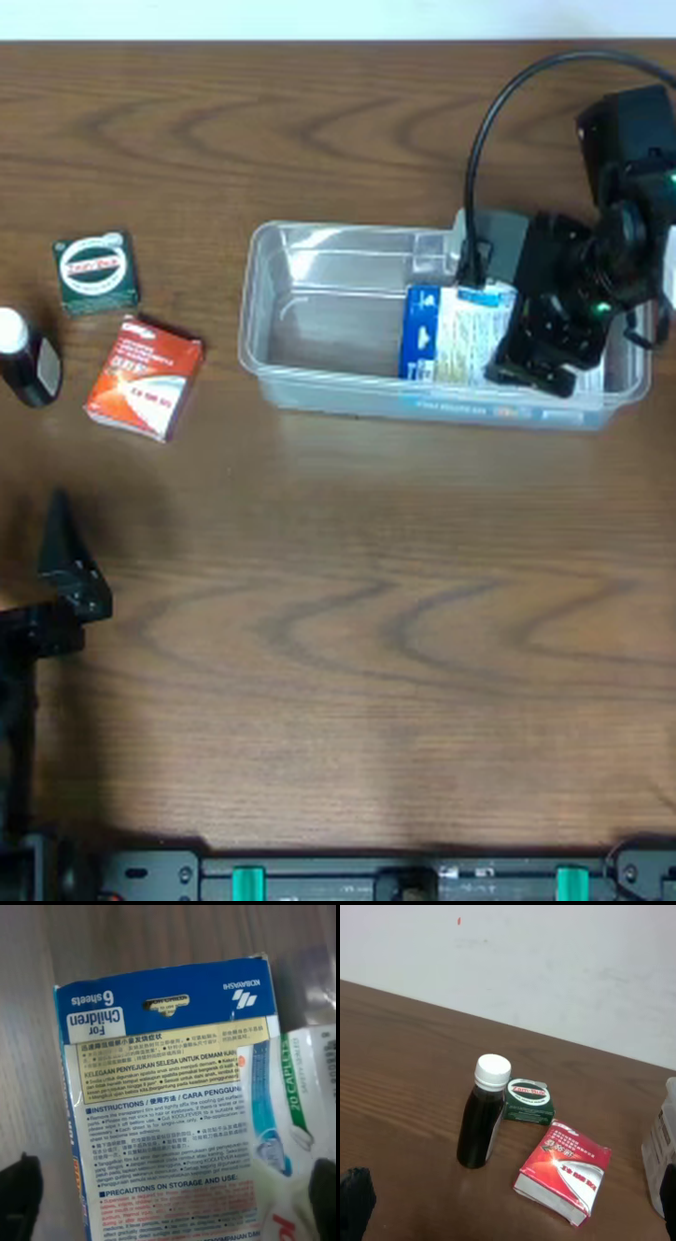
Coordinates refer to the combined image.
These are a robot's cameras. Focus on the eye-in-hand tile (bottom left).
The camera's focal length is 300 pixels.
Along the camera's viewing axis, the blue box at pixel (161, 1110) is 13.6 cm out.
The photo places the spot at pixel (39, 1186) at a depth of 9.7 cm.
The spot at pixel (62, 978) sits 17.0 cm from the camera.
Between the spot at pixel (13, 1207) and the spot at pixel (284, 954), the one lying at greater depth is the spot at pixel (284, 954).
The photo places the spot at pixel (48, 1212) at a depth of 17.1 cm.
